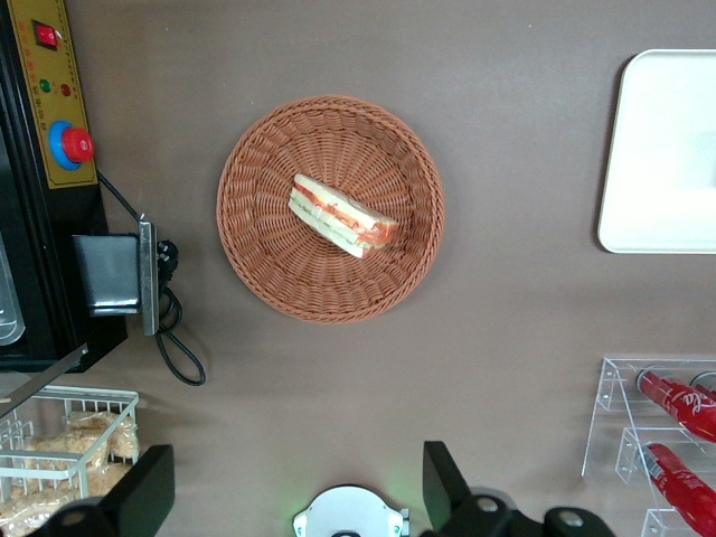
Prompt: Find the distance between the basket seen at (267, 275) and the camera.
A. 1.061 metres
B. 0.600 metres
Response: B

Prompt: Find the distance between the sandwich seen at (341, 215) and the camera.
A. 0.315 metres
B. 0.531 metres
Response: B

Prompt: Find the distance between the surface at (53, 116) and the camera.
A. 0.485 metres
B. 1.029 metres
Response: A

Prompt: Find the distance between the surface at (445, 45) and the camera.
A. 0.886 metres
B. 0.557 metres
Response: B

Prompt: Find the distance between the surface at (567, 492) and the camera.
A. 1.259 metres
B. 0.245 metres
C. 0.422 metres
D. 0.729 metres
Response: D

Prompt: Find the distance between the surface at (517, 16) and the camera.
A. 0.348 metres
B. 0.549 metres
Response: B

